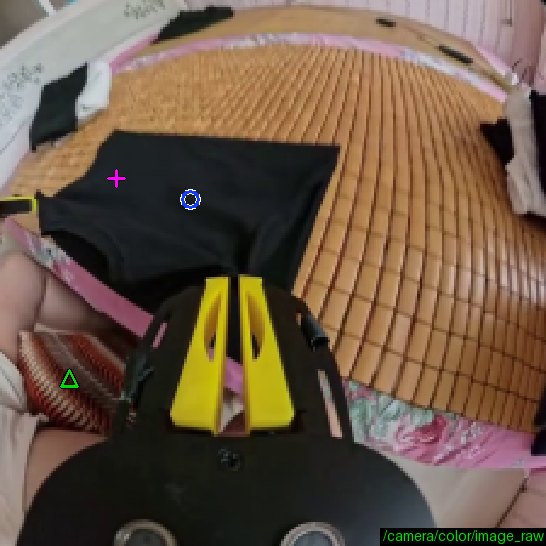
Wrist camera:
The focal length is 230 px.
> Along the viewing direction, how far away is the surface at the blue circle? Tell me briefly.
Maybe 31.6 cm.
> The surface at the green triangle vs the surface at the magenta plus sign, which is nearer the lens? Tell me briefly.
The surface at the green triangle, it seems.
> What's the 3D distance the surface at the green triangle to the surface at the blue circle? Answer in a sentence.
My estimate is 36.1 cm.
